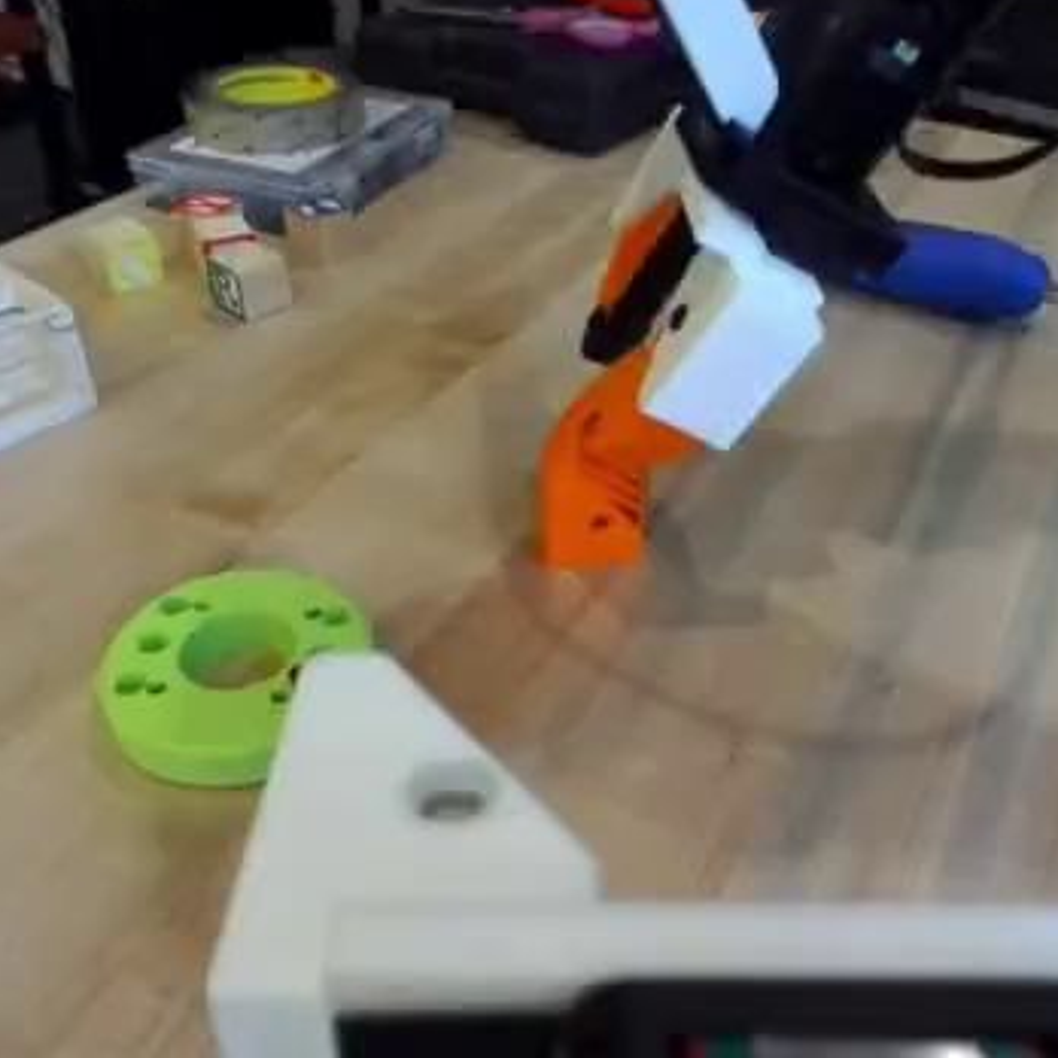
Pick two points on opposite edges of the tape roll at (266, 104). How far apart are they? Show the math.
Physical size ≈ 10.7 cm
Opposite edges: (186, 109), (360, 109)
Size in pixels = 360 - 186 = 174 px
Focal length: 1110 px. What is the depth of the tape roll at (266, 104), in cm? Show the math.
Depth = focal length × physical size / size in pixels = 1110 × 10.7 / 174 = 68.3 cm
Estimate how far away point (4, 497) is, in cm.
46.6
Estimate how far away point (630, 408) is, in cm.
38.8
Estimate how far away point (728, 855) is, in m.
0.338
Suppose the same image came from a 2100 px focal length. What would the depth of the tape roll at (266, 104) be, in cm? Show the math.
Depth = focal length × physical size / size in pixels = 2100 × 10.7 / 174 = 129.1 cm
